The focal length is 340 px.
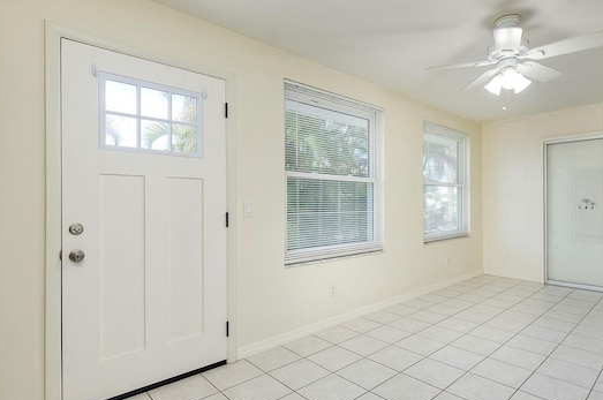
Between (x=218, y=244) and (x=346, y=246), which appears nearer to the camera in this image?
(x=218, y=244)

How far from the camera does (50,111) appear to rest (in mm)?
1983

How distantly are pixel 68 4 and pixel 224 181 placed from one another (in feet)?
4.47

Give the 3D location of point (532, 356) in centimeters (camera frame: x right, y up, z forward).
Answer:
(182, -124, 258)

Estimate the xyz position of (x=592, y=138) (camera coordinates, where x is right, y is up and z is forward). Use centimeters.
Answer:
(395, 83, 448)

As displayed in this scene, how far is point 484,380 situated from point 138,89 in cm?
301

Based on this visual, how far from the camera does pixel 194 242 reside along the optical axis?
8.16 feet

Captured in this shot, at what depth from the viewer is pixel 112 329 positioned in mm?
2148

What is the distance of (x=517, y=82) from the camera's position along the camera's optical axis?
2.58m

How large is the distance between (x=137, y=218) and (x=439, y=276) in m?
3.99

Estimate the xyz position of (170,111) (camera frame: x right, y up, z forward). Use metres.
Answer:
(-0.89, 0.60, 2.41)

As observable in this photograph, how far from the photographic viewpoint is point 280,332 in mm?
2956

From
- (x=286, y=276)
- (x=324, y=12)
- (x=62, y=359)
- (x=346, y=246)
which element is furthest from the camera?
(x=346, y=246)

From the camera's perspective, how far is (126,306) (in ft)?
7.22

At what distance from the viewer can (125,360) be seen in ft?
7.15

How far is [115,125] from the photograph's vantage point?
86.5 inches

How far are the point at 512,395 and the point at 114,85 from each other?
10.3 ft

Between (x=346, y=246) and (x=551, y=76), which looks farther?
(x=346, y=246)

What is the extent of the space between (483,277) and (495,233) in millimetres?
743

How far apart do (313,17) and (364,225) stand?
2.21 m

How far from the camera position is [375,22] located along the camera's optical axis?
98.5 inches

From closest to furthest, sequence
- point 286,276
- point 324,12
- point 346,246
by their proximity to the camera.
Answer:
point 324,12, point 286,276, point 346,246

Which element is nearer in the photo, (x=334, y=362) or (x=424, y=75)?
(x=334, y=362)
